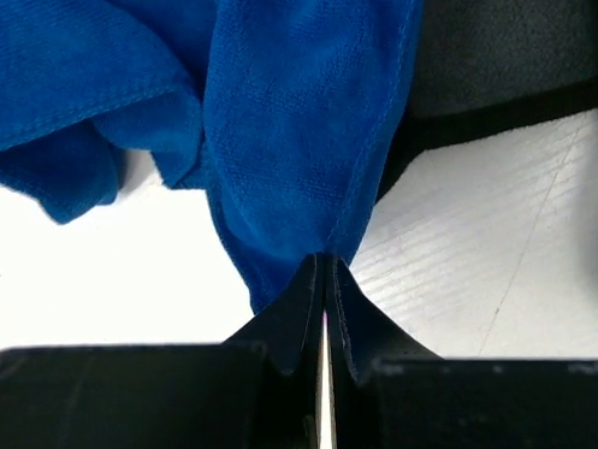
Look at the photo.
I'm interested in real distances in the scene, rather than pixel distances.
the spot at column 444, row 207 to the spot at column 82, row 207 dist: 14.1 centimeters
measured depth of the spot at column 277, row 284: 17.1 centimeters
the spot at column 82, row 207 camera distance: 19.0 centimeters
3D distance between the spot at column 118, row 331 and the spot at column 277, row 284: 13.6 centimeters
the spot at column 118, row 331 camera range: 26.6 centimeters
